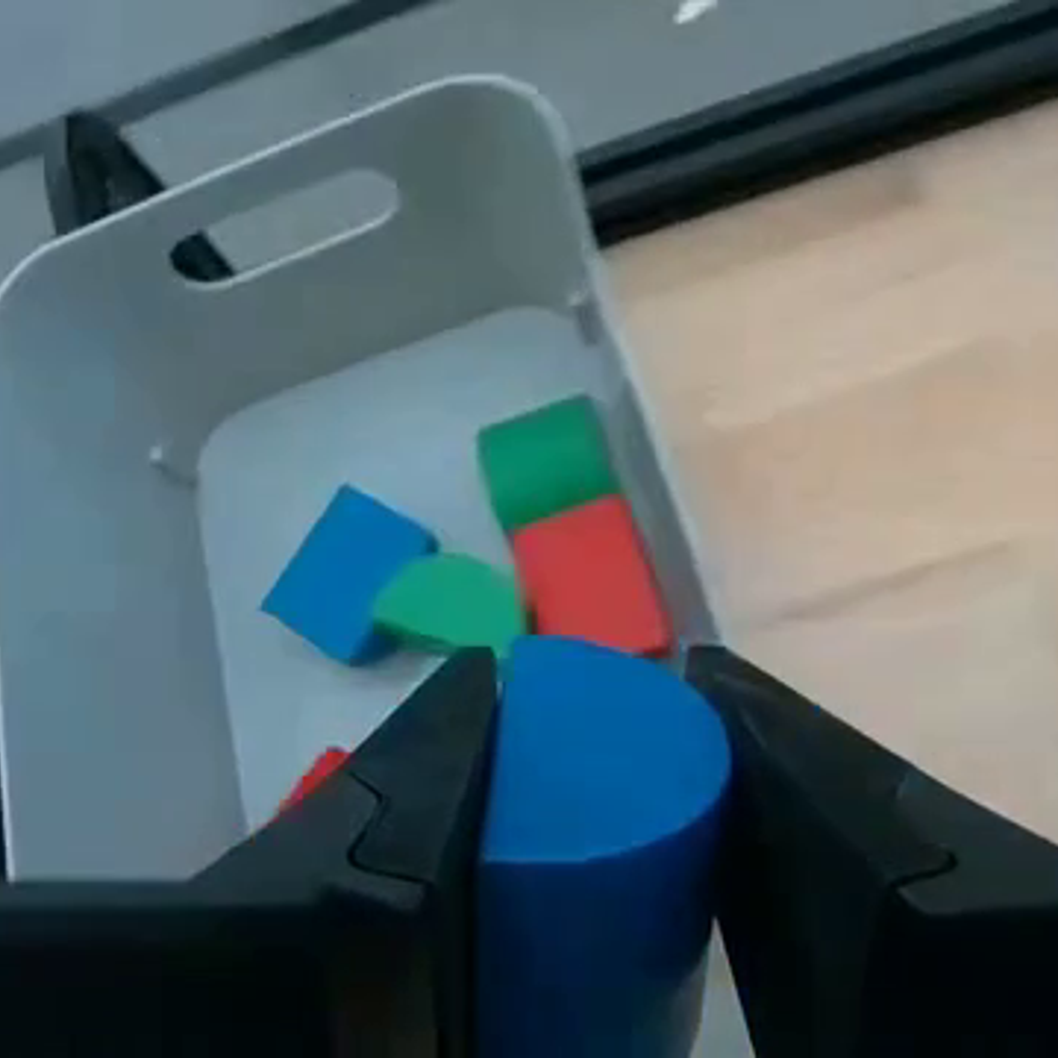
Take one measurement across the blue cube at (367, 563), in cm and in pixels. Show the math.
Physical size ~ 3.8 cm
Endpoints: (314, 644), (400, 514)
Size in the image = sqrt((400 - 314)**2 + (644 - 514)**2) = 156 px
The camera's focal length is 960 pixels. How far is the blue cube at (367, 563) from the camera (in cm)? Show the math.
Depth = focal length * physical size / size in the image = 960 * 3.8 / 156 = 23.4 cm
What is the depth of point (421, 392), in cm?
26.8
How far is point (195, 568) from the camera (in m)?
0.259
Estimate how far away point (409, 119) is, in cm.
20.4
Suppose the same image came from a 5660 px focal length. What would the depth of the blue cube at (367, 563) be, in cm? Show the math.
Depth = focal length * physical size / size in the image = 5660 * 3.8 / 156 = 137.9 cm
